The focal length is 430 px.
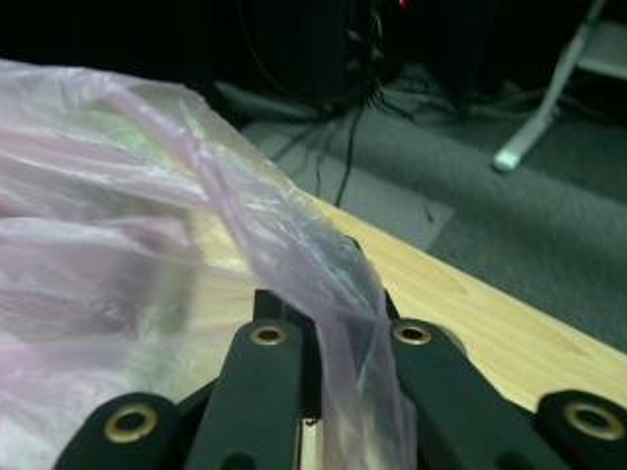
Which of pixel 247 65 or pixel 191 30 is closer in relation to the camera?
pixel 191 30

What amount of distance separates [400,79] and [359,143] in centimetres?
52.1

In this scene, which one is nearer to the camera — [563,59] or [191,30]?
[191,30]

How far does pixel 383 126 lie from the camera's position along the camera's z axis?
1.682 metres

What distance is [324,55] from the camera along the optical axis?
4.784ft

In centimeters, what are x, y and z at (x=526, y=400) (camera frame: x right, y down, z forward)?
(14.4, 11.3, 30.1)

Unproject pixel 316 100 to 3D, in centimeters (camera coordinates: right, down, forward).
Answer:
(0.8, -50.1, 159.4)

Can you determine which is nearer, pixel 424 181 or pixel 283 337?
pixel 283 337

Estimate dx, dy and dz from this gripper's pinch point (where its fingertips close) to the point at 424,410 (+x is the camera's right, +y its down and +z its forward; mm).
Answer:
(14, 16, -56)

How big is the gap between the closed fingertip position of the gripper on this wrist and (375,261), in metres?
0.271

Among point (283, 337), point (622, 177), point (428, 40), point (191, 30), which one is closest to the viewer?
point (283, 337)

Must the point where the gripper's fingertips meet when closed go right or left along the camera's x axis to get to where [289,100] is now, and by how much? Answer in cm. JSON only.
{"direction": "left", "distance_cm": 9.8}

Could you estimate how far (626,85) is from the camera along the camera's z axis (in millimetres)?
1636

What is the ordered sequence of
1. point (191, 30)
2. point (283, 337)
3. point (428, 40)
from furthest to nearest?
point (428, 40) > point (191, 30) > point (283, 337)

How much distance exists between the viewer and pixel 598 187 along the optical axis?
4.808 feet

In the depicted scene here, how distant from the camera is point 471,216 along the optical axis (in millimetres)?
1356

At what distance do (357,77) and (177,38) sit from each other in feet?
2.267

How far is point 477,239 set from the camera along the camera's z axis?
1291 millimetres

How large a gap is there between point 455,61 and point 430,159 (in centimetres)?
35.9

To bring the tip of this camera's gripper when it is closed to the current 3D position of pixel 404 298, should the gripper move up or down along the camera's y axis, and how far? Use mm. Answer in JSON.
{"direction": "down", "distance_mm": 45}

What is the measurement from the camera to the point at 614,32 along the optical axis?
4.733 feet

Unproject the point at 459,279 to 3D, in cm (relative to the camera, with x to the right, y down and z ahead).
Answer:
(12.2, 3.7, 36.9)

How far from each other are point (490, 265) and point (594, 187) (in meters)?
0.545

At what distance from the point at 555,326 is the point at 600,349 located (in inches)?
1.25

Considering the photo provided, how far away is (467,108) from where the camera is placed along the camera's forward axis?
5.291ft

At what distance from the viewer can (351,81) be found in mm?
1652

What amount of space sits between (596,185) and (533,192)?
8.68 inches
